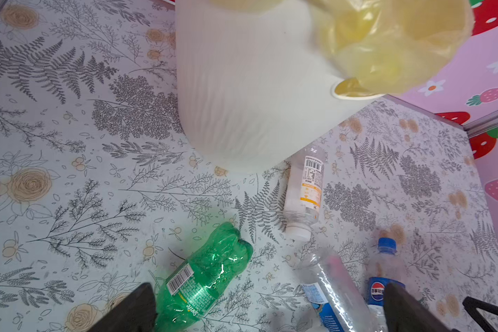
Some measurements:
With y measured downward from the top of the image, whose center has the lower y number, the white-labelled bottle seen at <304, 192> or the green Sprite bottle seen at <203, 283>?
the white-labelled bottle
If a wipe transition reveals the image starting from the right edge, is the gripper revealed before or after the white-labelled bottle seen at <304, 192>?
after
